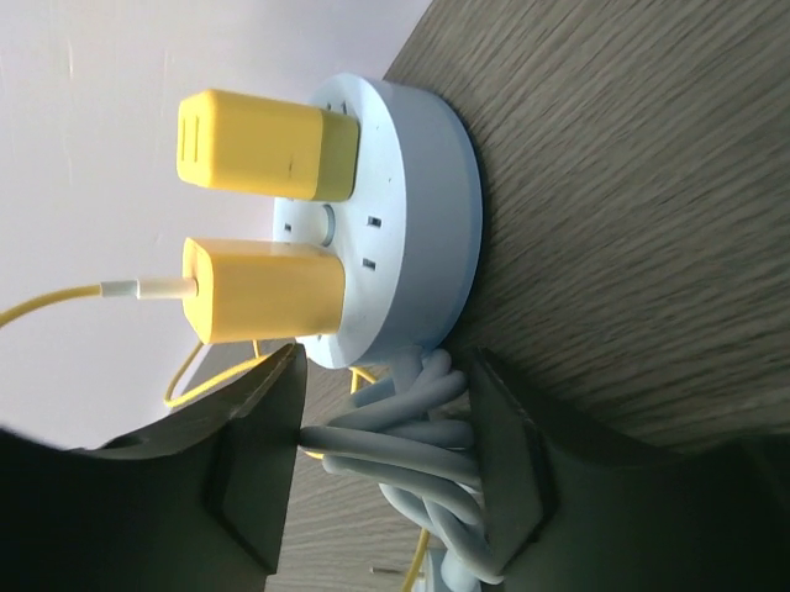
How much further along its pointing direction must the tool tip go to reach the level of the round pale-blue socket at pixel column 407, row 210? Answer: 1.6 centimeters in the pointing direction.
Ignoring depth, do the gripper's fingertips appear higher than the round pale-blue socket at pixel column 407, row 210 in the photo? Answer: No.
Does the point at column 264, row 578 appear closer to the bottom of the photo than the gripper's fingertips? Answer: Yes.
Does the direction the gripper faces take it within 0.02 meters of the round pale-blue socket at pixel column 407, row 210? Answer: No
